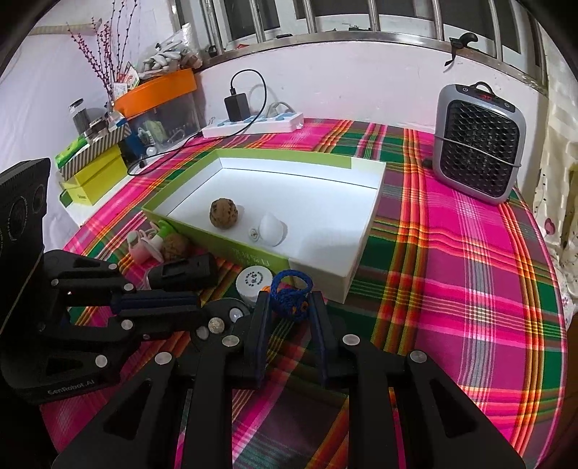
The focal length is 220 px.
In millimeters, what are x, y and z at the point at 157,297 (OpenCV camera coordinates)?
(-79, 34, 116)

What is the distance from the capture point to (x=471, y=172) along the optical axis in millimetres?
180

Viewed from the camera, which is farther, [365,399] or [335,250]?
[335,250]

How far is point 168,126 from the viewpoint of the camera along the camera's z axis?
504mm

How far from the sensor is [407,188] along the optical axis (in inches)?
9.00

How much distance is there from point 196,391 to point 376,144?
0.39m

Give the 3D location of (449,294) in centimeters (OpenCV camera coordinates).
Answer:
(12.2, 4.0, 13.2)

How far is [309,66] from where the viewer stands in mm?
385

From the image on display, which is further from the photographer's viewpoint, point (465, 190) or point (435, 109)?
point (435, 109)

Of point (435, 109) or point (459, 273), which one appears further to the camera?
point (435, 109)

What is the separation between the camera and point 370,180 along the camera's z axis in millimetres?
223

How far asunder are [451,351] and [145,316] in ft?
0.63

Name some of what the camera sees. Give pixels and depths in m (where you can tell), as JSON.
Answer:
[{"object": "grey heater", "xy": [476, 144]}, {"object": "power strip", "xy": [255, 127], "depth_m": 0.431}, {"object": "green-and-white box", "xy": [375, 201]}]

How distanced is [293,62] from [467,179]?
1.457ft

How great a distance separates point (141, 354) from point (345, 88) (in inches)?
21.92

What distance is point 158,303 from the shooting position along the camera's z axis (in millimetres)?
114

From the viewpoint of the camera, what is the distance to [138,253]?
0.639 ft

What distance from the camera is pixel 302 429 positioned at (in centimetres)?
9.2
